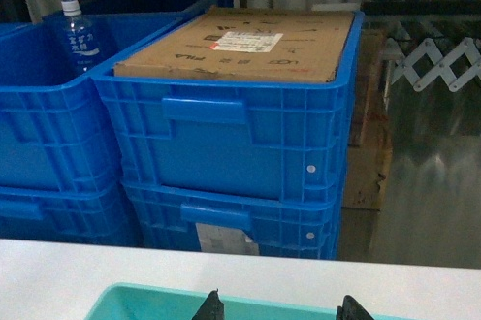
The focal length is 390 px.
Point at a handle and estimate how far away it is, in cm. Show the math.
Pixel: (224, 112)
Edge pixels: (162, 109), (246, 113)
Size in the image = sqrt((246 - 162)**2 + (113 - 109)**2) = 84 px
Actual size ~ 10.2 cm
Distance = focal length * actual size / size in the image = 390 * 10.2 / 84 = 47.4 cm
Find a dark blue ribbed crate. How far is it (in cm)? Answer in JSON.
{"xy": [250, 140], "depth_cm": 46.9}
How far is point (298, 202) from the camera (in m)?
0.505
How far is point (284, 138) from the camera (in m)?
0.459
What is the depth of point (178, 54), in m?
0.559
